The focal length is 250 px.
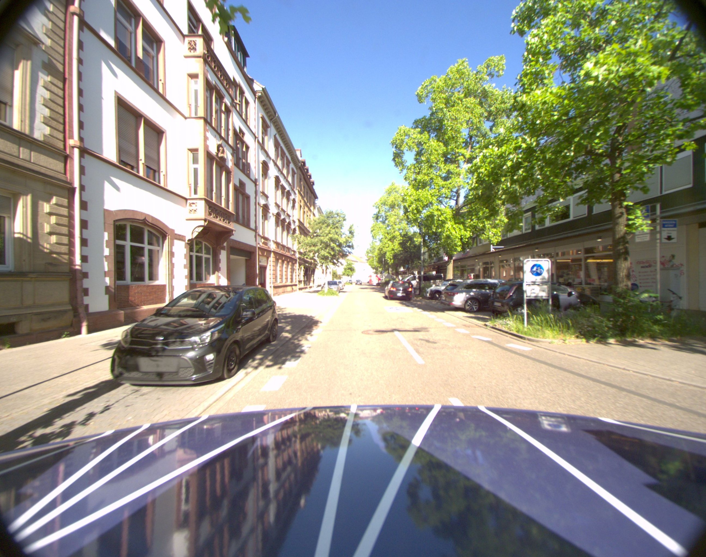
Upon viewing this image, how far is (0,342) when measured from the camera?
5352mm

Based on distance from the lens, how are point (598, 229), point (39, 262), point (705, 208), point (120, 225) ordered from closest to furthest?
point (39, 262)
point (120, 225)
point (705, 208)
point (598, 229)

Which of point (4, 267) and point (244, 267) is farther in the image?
point (244, 267)

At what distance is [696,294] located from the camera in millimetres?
9974

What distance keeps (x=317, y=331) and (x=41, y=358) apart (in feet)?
20.7

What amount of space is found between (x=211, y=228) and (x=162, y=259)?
9.03 feet

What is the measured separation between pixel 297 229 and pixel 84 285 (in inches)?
987

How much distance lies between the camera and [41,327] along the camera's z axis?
19.5ft

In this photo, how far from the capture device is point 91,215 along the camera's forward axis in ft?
23.5

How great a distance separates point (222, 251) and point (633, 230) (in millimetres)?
16808

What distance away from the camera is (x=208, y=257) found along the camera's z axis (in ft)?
43.2

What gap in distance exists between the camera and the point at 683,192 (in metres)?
10.3

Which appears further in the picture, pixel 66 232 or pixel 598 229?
pixel 598 229

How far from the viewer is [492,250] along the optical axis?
70.3 feet

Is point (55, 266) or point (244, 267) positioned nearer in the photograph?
point (55, 266)

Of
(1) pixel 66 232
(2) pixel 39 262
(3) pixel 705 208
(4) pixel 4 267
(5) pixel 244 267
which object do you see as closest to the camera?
(4) pixel 4 267

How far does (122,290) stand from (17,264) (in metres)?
2.63

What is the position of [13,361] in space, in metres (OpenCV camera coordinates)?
(-6.87, 1.62, 4.99)

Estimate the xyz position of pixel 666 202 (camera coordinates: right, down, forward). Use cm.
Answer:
(1372, -346, 1091)

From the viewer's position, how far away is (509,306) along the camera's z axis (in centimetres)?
903

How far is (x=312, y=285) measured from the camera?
4070cm

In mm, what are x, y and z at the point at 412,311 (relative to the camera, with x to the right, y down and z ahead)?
(2975, 1552, 12730)

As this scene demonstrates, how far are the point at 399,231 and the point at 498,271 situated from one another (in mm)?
24206
